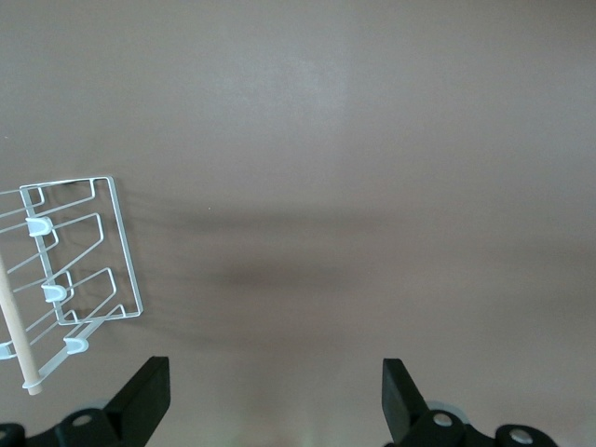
Query: How far off is the point at (333, 184) from whoever took this picture?
A: 15.8 cm B: 55.5 cm C: 8.4 cm D: 29.6 cm
Result: B
Query: Depth to the point at (133, 103), please.
A: 51.4 cm B: 212.7 cm C: 104.5 cm
Result: A
Query: What distance separates the point at (165, 88) from the camera?
A: 74.2 cm B: 51.0 cm
Result: B
Query: How far does the camera sit from the point at (157, 123)?
A: 52.2 cm B: 34.3 cm C: 22.5 cm D: 14.8 cm
Result: A
